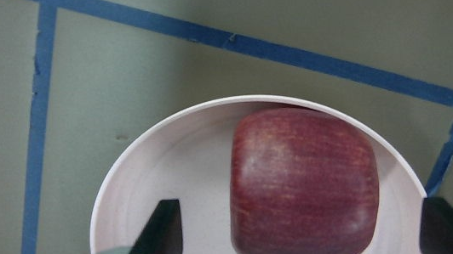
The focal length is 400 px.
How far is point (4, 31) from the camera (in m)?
0.218
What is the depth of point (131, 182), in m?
0.225
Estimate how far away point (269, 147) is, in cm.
16.7
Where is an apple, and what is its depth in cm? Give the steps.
Pixel: (304, 183)
Opposite edges: (231, 189), (378, 189)
Size in pixels = 378 - 231 = 147 px
True size ≈ 6.2 cm
Distance = focal length × true size / size in pixels = 400 × 6.2 / 147 = 16.9 cm
